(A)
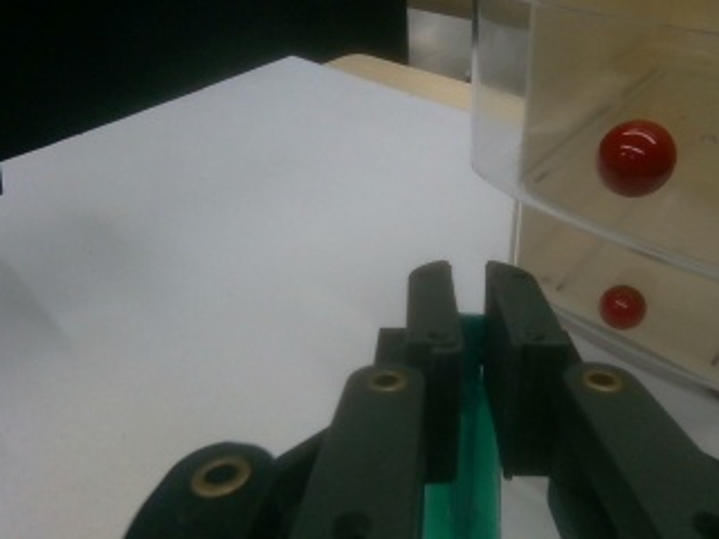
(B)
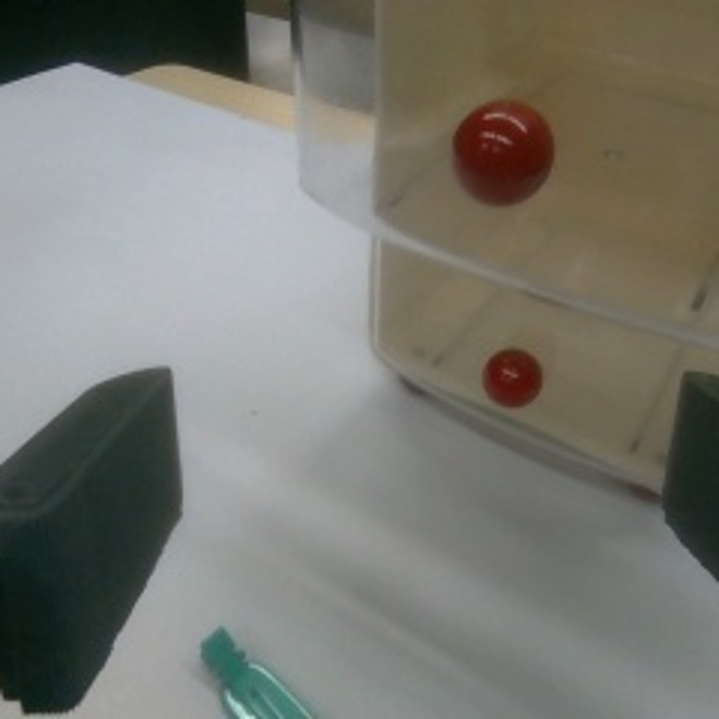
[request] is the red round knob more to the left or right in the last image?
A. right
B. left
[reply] A. right
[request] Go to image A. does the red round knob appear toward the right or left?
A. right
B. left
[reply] A. right
